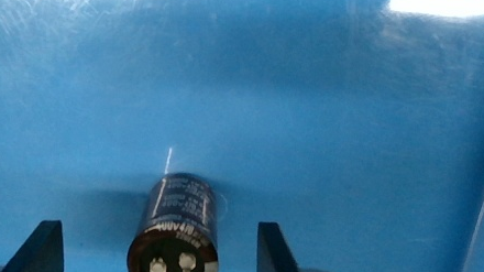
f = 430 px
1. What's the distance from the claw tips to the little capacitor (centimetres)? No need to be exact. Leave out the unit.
3
